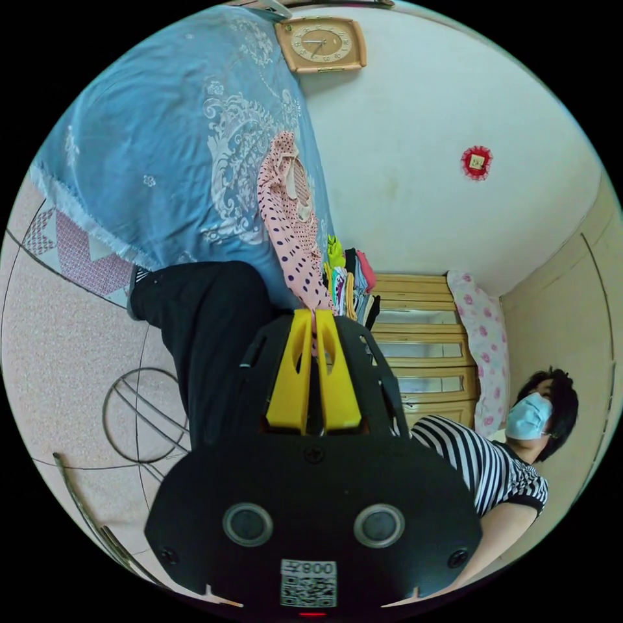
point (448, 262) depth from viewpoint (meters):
1.65
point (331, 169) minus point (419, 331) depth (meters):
-0.78
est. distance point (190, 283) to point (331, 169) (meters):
1.16
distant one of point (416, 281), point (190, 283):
point (416, 281)
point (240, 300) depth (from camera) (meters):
0.33
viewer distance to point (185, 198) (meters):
0.20
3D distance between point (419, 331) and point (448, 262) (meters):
0.85
